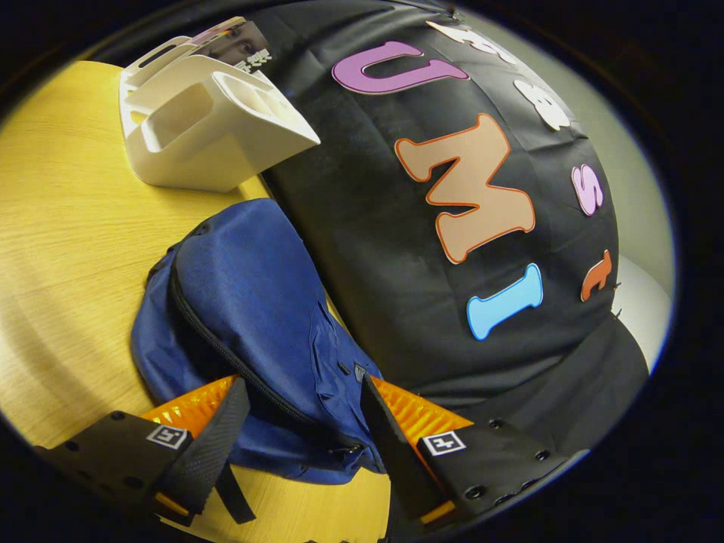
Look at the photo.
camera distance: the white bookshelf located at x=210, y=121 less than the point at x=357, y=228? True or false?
true
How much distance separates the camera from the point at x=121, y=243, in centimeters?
approx. 10.7 cm
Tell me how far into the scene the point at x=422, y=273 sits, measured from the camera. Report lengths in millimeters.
approx. 579 mm
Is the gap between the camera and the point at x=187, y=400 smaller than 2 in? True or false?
false
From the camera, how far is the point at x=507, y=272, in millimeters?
approx. 577 mm
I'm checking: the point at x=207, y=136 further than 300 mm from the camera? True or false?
false
